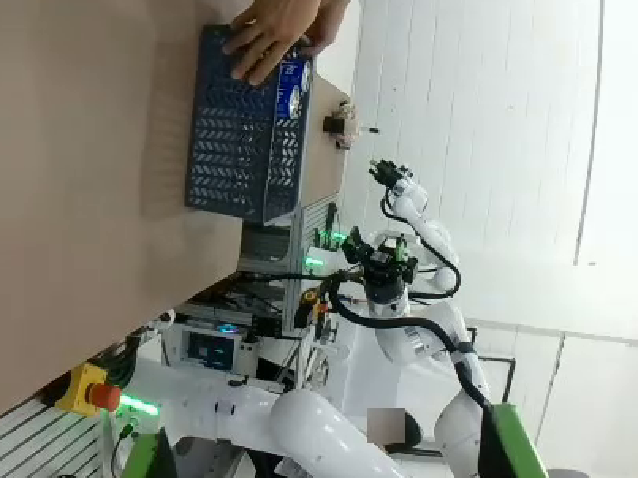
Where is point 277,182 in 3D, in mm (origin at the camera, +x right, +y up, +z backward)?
(-73, 101, -1015)

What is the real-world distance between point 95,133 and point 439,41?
13.985 feet

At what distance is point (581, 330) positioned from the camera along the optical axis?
430.9 centimetres

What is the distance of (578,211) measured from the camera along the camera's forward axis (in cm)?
424.7

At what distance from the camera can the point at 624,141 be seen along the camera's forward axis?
4107 mm

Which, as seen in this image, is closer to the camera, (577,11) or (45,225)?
(45,225)

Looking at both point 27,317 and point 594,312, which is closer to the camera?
point 27,317

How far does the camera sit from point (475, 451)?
965 mm

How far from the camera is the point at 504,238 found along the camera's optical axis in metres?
4.420

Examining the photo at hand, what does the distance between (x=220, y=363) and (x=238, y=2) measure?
235.9 cm

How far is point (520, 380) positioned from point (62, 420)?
171.19 inches

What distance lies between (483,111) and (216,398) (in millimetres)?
3950

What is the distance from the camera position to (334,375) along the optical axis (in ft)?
9.872

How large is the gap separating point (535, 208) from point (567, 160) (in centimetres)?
46.3

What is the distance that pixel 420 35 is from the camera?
440.8cm

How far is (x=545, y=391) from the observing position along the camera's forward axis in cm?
442.8

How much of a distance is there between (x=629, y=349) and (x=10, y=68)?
15.851 feet

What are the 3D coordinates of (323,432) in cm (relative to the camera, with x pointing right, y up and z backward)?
(0.8, -31.1, -88.2)

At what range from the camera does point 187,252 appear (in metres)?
0.889

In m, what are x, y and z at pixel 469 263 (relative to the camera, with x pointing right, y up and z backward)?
(1.218, -0.191, -4.516)

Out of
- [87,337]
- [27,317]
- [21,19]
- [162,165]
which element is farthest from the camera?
[162,165]

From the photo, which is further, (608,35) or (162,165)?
(608,35)

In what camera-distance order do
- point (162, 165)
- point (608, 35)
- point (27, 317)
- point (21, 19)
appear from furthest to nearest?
point (608, 35), point (162, 165), point (27, 317), point (21, 19)
